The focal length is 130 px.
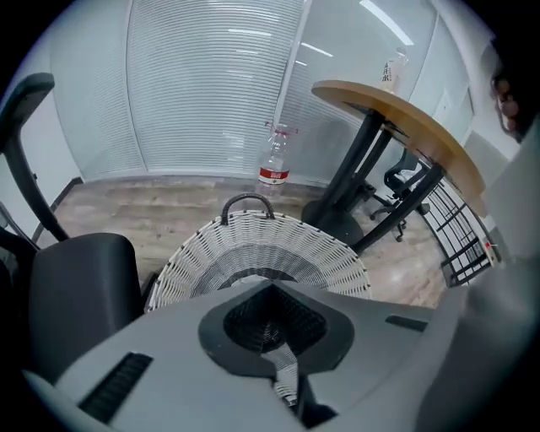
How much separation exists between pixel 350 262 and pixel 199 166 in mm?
1204

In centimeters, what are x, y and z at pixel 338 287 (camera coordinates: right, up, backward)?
(20.1, -20.4, -31.6)

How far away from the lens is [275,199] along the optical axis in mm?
1020

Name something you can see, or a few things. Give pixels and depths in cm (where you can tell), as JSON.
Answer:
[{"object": "water bottle", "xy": [272, 164]}, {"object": "basket", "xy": [253, 245], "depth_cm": 39.2}]

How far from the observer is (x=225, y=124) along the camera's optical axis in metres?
0.761

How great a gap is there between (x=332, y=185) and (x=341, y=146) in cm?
66.0

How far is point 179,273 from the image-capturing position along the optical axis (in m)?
0.214

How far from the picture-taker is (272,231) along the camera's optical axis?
34.6 centimetres

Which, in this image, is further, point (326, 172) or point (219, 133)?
point (326, 172)

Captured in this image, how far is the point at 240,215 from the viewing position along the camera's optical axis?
0.954ft

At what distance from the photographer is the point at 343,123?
0.815 metres

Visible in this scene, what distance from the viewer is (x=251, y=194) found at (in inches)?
10.11

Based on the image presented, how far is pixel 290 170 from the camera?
44.55 inches

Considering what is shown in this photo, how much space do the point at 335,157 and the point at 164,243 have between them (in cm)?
147.8

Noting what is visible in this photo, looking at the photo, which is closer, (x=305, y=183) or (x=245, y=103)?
(x=245, y=103)

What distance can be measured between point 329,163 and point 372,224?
74.8 centimetres

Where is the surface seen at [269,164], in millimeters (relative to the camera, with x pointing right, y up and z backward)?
(0, 336, -780)

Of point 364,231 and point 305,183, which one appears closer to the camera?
point 364,231
